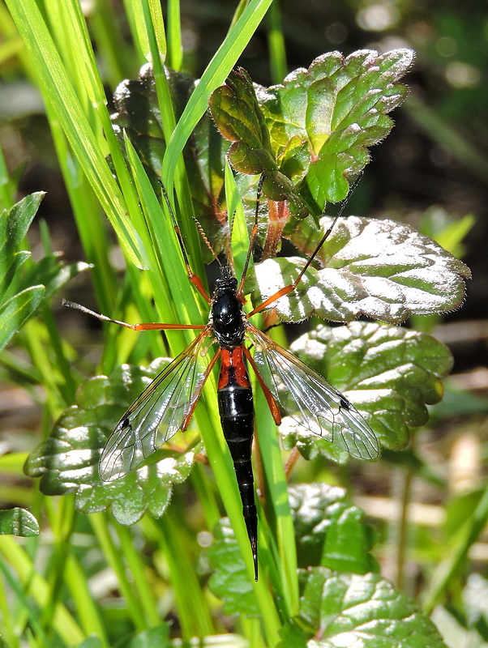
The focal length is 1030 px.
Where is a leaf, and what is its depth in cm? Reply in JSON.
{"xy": [363, 273], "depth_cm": 8.8}
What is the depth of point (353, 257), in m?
0.089
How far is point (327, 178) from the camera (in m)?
0.088
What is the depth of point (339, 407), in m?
0.096
